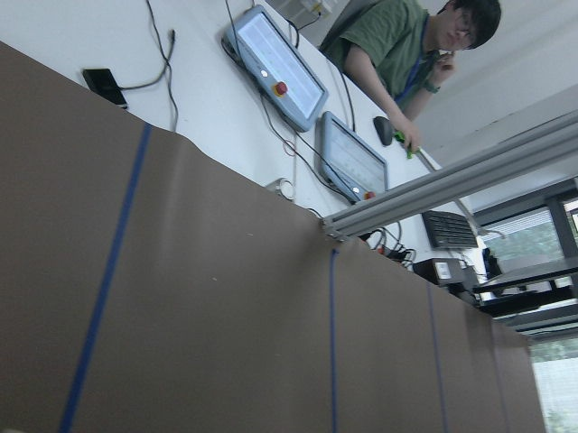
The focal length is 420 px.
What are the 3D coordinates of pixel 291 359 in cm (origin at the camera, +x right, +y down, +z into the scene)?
(0.3, 20.2, 59.9)

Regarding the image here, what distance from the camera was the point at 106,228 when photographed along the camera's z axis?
467 millimetres

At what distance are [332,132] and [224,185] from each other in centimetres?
54.4

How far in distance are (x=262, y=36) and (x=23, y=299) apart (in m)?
0.818

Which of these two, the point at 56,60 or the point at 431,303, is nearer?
the point at 56,60

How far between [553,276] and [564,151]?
2.296ft

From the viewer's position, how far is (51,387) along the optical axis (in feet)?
1.239

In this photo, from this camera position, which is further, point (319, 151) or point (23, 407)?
point (319, 151)

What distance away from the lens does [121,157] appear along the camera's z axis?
513mm

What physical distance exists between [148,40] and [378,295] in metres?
0.638

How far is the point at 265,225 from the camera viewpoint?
25.73 inches

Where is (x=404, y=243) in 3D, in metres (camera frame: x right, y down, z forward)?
(0.328, 0.071, 1.194)

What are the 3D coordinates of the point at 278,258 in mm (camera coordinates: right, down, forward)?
(-16, 62, 651)

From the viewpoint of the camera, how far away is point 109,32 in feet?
2.253

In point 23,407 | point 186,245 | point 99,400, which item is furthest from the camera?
point 186,245

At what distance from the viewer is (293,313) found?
63.2 cm

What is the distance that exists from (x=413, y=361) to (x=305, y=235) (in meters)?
0.354

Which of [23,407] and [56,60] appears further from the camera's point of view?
[56,60]

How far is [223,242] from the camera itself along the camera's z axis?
582 mm

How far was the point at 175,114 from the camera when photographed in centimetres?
73.0

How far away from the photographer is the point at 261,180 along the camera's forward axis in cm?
83.6

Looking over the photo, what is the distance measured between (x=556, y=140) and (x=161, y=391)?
0.558 metres

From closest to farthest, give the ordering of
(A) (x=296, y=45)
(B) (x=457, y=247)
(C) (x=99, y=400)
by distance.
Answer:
1. (C) (x=99, y=400)
2. (A) (x=296, y=45)
3. (B) (x=457, y=247)
